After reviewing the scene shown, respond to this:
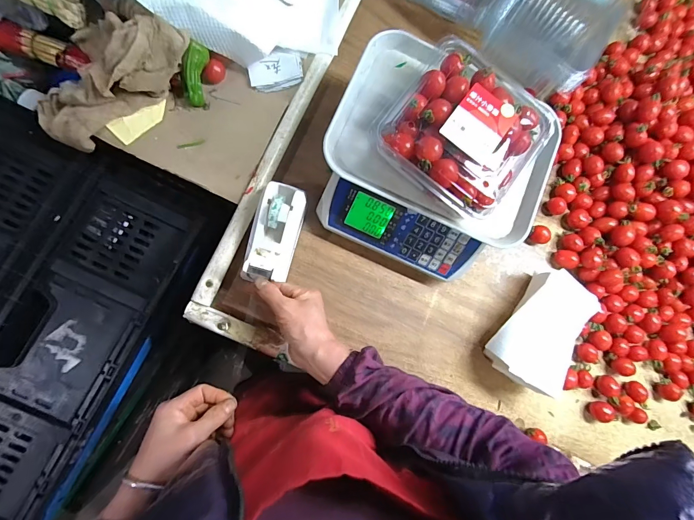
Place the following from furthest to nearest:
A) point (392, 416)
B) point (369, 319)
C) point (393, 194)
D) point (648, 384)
point (648, 384)
point (369, 319)
point (393, 194)
point (392, 416)

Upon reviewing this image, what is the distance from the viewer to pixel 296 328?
15.54 inches

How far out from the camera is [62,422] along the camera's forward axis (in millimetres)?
506

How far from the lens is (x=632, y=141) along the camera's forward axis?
0.566 m

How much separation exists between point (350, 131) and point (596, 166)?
0.420 m

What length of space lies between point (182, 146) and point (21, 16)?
0.343 metres

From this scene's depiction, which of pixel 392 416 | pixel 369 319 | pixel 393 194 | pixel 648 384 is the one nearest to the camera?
pixel 392 416

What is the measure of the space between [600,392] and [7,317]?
902mm

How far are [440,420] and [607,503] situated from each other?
0.207 metres

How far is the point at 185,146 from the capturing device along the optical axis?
509 millimetres

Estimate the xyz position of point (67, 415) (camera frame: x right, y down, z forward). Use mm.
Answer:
(-405, 226, 509)

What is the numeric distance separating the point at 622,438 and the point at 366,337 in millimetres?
445

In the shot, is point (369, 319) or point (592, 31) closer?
point (369, 319)

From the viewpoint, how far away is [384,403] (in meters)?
0.358

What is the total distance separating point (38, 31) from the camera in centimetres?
55.8

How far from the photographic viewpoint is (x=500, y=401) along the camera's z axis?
1.765 ft

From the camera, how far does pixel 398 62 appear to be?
0.472 m

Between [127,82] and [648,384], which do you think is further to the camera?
[648,384]

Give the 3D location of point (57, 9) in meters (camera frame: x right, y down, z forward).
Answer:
(-0.383, -0.332, 0.465)

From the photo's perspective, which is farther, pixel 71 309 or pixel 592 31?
pixel 592 31

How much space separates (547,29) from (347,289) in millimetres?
603

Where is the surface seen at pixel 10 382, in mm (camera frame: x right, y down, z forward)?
(-486, 177, 507)

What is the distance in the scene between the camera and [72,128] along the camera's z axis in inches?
19.33
